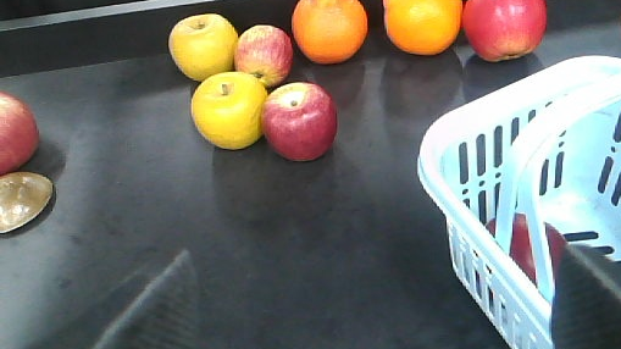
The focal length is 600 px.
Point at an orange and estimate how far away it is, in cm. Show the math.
Pixel: (423, 6)
Opposite edges: (384, 15), (460, 15)
Apparent size = 460 - 384 = 76 px
True size: about 8.7 cm
Distance = focal length * true size / apparent size = 600 * 8.7 / 76 = 68.7 cm
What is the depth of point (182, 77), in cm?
74.9
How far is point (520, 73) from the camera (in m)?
0.696
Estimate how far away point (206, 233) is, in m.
0.569
